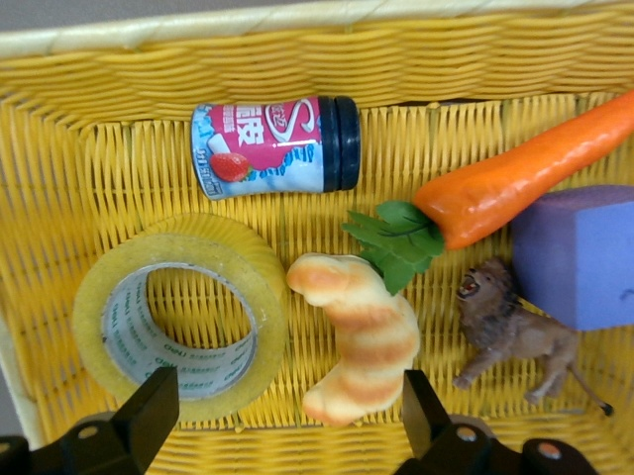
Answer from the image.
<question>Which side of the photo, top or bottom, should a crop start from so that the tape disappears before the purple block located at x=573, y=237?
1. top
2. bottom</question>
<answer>2.</answer>
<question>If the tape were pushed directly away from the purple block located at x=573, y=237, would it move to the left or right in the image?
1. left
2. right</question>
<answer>1.</answer>
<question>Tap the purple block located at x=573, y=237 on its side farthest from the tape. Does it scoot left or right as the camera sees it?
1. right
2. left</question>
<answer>2.</answer>
